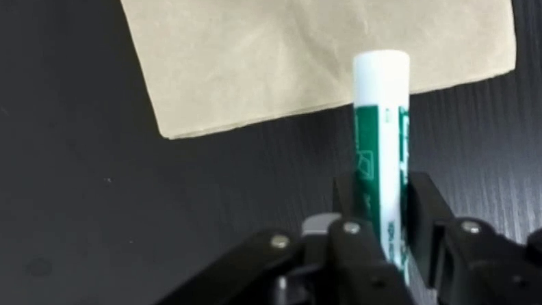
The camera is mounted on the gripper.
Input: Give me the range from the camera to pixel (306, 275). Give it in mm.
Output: Roughly 119 mm from the viewpoint.
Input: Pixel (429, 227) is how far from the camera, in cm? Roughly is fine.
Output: I'd say 14 cm.
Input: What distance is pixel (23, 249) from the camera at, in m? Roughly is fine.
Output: Depth: 0.29 m.
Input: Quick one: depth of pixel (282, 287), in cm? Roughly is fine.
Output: 12 cm or so.
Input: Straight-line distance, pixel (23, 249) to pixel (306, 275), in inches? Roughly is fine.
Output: ~9 in
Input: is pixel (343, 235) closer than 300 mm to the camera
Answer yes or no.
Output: yes
